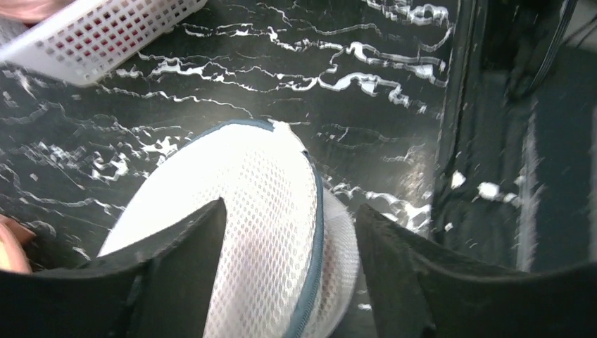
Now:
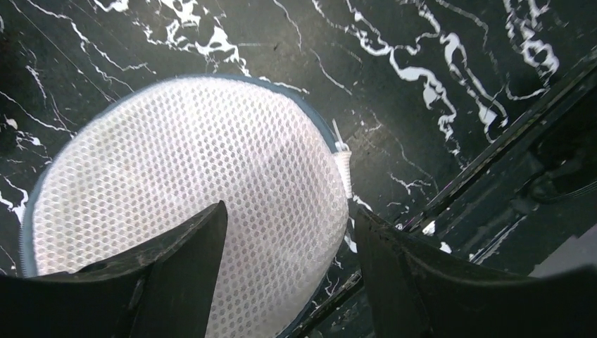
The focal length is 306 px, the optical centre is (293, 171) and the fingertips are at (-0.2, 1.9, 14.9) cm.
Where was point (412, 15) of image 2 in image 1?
[316, 51]
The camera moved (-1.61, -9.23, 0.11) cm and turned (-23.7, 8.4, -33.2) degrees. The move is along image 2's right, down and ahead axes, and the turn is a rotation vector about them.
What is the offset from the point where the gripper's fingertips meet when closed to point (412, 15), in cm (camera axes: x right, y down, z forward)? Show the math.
Same point in image 1: (316, 51)
Lens distortion: small
Corrected for the turn = (316, 51) rotated by (23.7, -8.4, 33.2) degrees = (394, -90)
Shift in y = -90 - 15 = -105 px
Pixels from centre = -90 - 171 = -261 px
Depth = (focal length * move down - pixels from centre * move ahead) / shift = (306 * (-9.23) - (-261) * 0.11) / (-105) = (-2824.38 - (-28.71)) / (-105) = -2795.67 / (-105) = 26.6 cm
Right of the camera ≈ 10.6 cm
Down from the camera ≈ -13.8 cm
Offset = (right, down, depth) - fingertips = (10.6, -13.8, 26.6) - (-0.2, 1.9, 14.9) = (10.8, -15.7, 11.7) cm
Is that point where the fingertips would close? no
